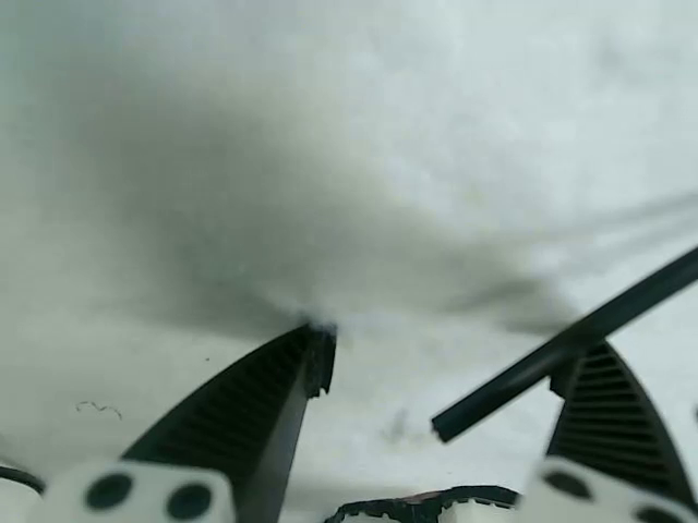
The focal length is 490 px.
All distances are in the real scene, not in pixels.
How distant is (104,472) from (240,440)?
0.021m

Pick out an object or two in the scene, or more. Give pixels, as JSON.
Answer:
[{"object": "black cable", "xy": [556, 353]}]

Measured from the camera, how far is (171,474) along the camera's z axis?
2.95 inches

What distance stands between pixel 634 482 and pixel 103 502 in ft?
0.266

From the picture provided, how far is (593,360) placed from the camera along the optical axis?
10.9 centimetres

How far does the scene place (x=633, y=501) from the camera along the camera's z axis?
0.072 meters

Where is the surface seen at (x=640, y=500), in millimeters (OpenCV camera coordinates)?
(44, 36, 73)

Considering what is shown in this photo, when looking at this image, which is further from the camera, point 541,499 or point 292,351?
point 292,351

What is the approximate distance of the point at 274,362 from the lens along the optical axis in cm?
11.1

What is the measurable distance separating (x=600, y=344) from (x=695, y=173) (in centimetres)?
4.4

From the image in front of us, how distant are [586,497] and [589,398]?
30 millimetres

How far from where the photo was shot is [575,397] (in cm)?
10.0

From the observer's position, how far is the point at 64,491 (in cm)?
7.1

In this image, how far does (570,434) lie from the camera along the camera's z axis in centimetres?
9.1

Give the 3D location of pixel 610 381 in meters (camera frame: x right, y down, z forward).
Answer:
(0.055, 0.026, 0.102)

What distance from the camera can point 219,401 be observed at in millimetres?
96

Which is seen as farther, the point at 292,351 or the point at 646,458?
the point at 292,351
